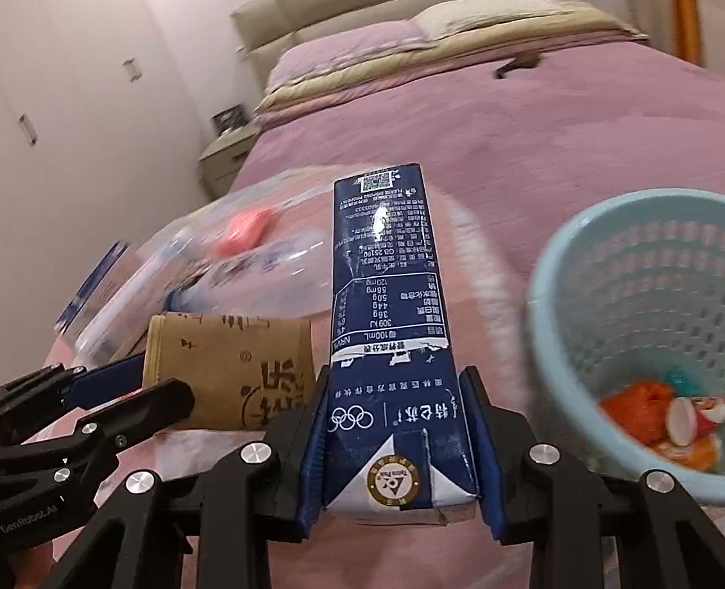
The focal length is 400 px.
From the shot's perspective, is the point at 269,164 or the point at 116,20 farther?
the point at 116,20

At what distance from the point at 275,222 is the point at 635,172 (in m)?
0.609

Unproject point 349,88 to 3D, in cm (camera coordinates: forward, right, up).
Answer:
(142.3, -6.5, 81.5)

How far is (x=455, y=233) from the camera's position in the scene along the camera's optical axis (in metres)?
0.290

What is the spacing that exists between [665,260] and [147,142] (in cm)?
208.9

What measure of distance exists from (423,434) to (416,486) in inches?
0.52

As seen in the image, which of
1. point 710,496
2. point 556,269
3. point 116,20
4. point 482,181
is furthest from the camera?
point 116,20

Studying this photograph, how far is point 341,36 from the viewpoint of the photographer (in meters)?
1.537

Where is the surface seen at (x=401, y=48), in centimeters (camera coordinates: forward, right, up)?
(137.7, 13.8, 99.5)

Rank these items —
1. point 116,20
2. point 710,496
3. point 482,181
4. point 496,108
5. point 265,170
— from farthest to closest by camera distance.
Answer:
point 116,20
point 265,170
point 496,108
point 482,181
point 710,496

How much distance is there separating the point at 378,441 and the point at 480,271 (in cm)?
18.6

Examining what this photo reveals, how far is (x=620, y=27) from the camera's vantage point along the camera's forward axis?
3.865 ft

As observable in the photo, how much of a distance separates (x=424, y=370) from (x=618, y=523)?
6.2 cm

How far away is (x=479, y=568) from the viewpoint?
0.496ft

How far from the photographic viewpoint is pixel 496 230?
574 mm

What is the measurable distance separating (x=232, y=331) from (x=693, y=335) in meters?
0.435

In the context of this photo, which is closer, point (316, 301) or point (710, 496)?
point (710, 496)

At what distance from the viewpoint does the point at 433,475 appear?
0.277 ft

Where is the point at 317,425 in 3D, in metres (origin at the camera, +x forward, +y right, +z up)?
(0.095, -0.012, -0.032)

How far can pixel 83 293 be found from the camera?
0.363 meters

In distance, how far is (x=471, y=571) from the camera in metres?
0.149

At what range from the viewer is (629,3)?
1.534 m

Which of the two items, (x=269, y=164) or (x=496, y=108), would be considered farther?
(x=269, y=164)
